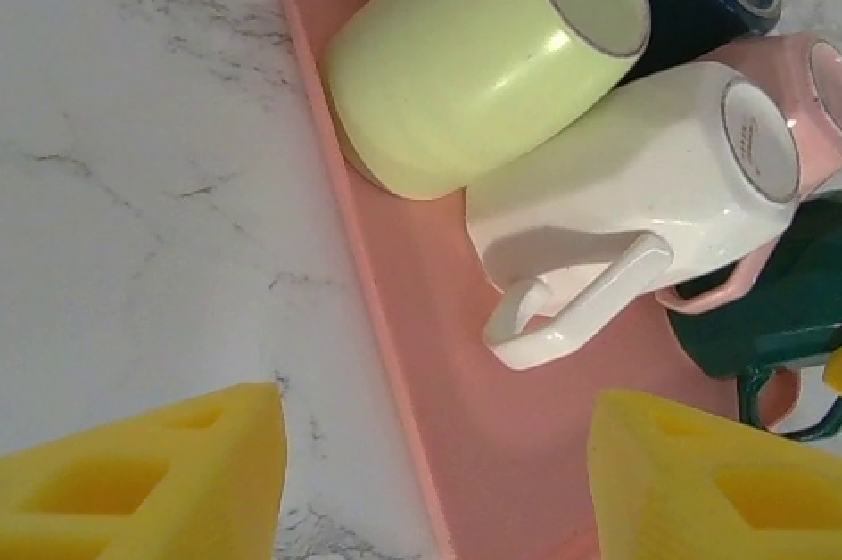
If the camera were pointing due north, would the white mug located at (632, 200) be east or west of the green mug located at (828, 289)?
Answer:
west
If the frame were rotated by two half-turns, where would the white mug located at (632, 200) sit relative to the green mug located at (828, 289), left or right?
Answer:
left
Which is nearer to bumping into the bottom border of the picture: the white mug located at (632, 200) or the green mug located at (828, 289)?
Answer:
the green mug
